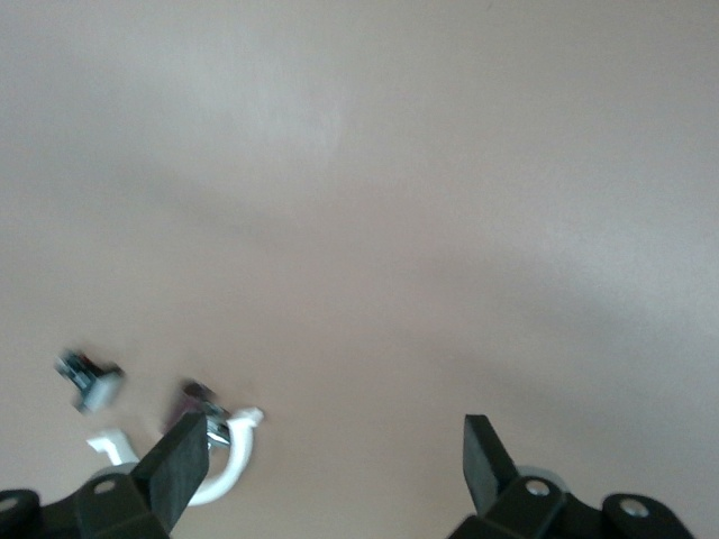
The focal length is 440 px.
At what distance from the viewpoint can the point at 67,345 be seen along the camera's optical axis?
1.602 ft

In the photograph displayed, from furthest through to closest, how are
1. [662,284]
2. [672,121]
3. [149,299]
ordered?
[149,299] → [662,284] → [672,121]

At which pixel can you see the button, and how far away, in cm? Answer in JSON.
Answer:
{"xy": [91, 378], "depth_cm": 46.9}

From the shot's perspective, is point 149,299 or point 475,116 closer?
point 475,116

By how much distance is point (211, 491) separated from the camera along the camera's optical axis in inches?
19.06

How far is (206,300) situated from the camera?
46.1 cm

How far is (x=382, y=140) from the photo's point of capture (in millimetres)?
412

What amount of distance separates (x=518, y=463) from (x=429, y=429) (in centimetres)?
10.1

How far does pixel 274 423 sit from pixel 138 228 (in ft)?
0.837

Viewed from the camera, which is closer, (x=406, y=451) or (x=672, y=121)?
(x=672, y=121)

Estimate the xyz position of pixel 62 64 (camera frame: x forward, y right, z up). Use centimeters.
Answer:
(42.9, -29.8, 20.8)

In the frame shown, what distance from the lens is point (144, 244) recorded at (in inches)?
17.95

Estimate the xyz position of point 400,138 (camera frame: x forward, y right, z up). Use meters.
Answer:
(0.410, 0.035, 0.128)

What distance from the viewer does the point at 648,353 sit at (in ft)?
1.394

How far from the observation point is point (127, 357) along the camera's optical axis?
1.587 ft

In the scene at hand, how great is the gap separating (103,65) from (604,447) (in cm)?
63.6

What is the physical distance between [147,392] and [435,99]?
437mm

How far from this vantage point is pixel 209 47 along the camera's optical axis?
41.1 cm
